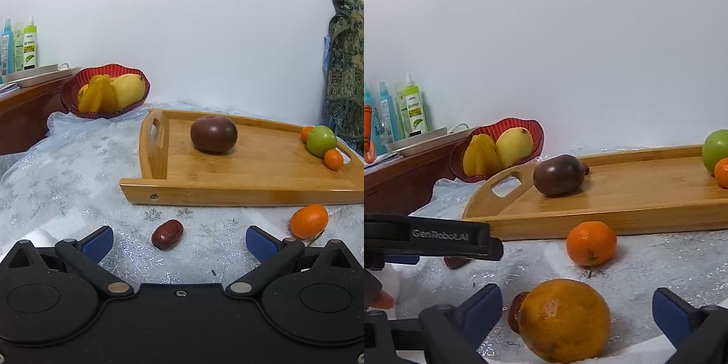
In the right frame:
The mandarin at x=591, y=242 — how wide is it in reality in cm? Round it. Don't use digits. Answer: four centimetres
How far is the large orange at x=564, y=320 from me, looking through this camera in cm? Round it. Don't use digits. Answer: fifteen centimetres
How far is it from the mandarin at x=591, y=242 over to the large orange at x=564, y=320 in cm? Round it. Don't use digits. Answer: ten centimetres
